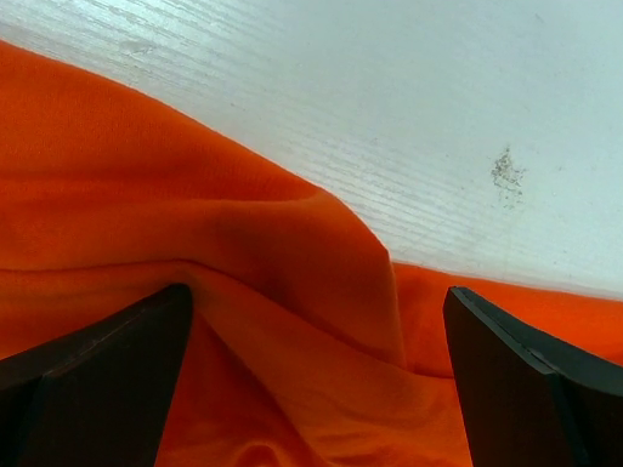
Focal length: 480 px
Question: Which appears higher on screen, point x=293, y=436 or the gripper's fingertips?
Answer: The gripper's fingertips.

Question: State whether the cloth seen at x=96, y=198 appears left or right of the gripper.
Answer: Left.

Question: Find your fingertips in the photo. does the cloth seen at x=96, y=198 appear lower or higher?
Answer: Higher.

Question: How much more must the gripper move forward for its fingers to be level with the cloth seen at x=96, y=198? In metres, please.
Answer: 0.015 metres.

